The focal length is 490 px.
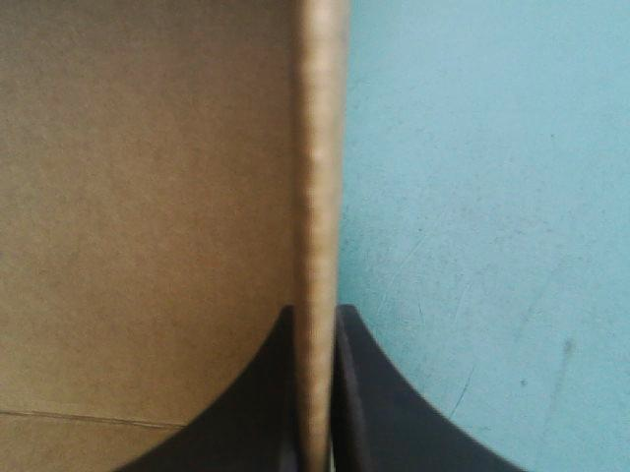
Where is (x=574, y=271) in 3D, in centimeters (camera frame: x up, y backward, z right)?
(-4.0, -33.0, 17.5)

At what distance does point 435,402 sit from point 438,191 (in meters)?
0.14

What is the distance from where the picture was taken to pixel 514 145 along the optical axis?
35.4 cm

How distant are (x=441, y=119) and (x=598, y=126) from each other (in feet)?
0.36

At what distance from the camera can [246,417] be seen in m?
0.07

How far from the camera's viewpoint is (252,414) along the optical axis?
0.242ft

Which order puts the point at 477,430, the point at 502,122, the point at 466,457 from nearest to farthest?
1. the point at 466,457
2. the point at 477,430
3. the point at 502,122

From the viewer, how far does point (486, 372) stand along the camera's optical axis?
0.32 m

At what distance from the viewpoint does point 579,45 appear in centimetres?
37.0

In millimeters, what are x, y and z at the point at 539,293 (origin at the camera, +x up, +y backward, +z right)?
(-54, -328, 151)

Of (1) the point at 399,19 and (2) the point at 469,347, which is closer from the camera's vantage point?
(2) the point at 469,347

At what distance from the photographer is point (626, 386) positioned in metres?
0.31

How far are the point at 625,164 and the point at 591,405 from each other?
0.17 meters

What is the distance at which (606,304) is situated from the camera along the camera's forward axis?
0.32 meters

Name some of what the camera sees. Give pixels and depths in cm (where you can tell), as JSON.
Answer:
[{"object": "teal-green cover", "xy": [472, 197], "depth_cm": 34.7}, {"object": "box", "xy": [149, 197]}]

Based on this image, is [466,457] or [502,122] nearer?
[466,457]

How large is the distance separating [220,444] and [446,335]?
11.19 inches

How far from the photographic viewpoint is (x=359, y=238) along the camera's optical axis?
34.6 cm
